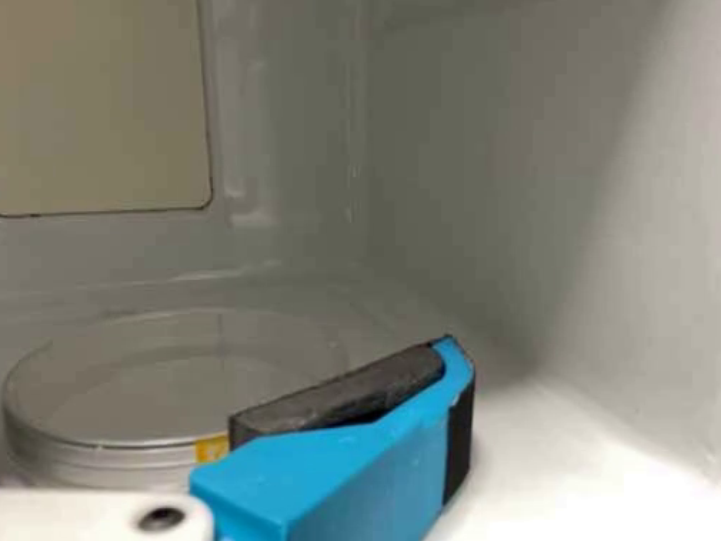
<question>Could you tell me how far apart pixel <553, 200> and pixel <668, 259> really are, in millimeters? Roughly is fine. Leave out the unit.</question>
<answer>53</answer>
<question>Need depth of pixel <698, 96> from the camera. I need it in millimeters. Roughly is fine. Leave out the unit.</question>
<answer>167</answer>
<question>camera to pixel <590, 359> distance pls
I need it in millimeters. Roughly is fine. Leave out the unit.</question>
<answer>213</answer>
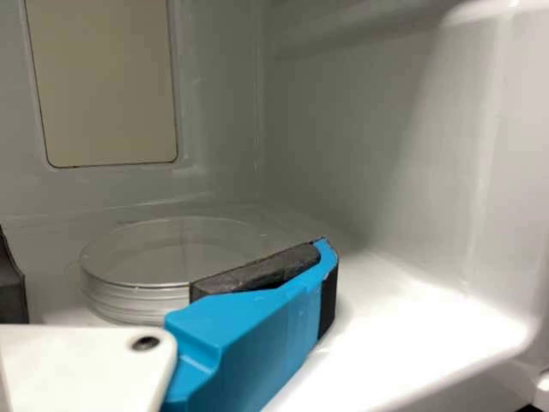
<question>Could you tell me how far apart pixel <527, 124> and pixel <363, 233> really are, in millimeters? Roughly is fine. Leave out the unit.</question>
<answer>128</answer>
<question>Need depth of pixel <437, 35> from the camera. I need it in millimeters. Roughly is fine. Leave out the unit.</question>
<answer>194</answer>
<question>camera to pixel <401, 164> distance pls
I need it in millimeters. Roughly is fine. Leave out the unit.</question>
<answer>227</answer>
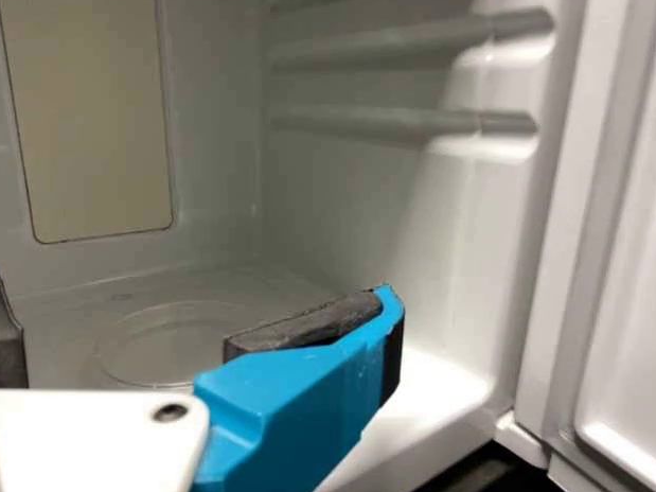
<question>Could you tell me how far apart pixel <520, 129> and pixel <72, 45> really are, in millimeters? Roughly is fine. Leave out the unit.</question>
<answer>324</answer>
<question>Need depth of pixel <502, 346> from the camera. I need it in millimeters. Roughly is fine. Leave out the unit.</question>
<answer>265</answer>
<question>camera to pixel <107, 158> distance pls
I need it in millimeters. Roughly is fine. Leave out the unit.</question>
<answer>397</answer>
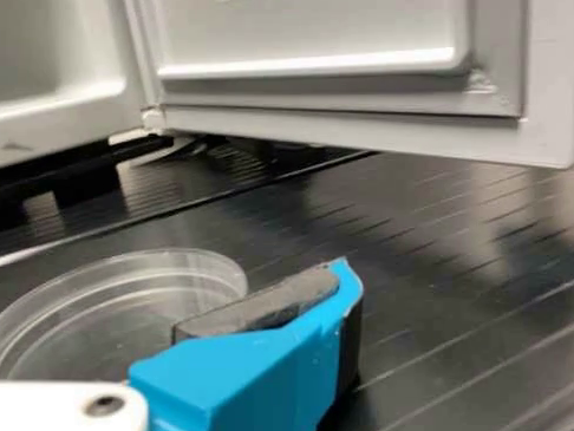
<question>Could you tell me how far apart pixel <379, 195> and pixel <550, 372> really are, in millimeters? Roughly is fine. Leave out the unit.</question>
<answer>171</answer>
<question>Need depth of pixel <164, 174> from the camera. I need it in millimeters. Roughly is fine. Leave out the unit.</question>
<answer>441</answer>
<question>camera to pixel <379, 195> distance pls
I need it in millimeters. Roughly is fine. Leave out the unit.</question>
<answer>318</answer>
